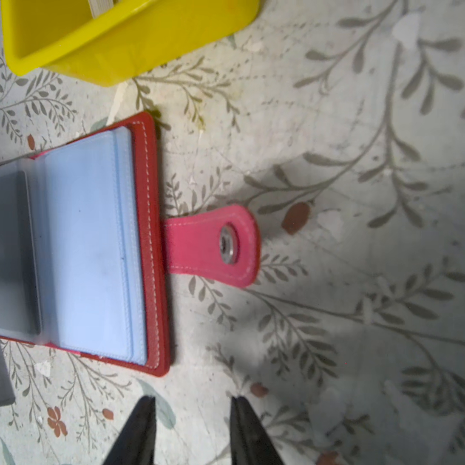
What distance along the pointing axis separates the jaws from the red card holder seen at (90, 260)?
5.5 centimeters.
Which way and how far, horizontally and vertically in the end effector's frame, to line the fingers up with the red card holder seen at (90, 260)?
Left 5.0 centimeters and up 2.4 centimeters.
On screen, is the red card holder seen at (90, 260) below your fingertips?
No.
